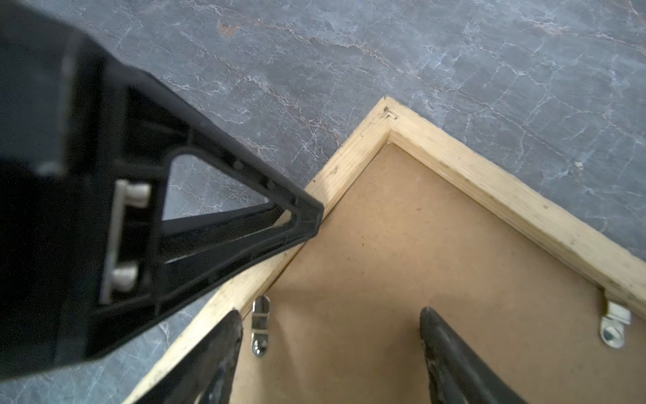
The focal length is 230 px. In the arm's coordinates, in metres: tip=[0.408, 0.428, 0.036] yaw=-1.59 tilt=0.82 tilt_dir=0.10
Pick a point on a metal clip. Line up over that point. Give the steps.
Metal clip: pixel (260, 325)
Going straight down, the gripper lands at: (330, 320)
Offset right in the picture ≈ -0.033 m
Offset up in the picture ≈ -0.003 m
Picture right, in the arm's axes = (cos(yaw), sin(yaw)) = (cos(-1.59), sin(-1.59)) = (-0.019, -1.000)
Picture up, in the arm's axes = (-sin(yaw), cos(yaw)) = (1.000, -0.019)
Move = offset right * picture right + offset up * picture up = -0.033 * (-0.019, -1.000) + (-0.003) * (1.000, -0.019) = (-0.002, 0.033) m
Goal = tip + move = (0.408, 0.428) + (-0.002, 0.033) = (0.406, 0.461) m
Distance to move = sqrt((-0.002)^2 + 0.033^2) = 0.033 m
Lined up to begin with (within 0.02 m)? 0.033 >= 0.02, so no
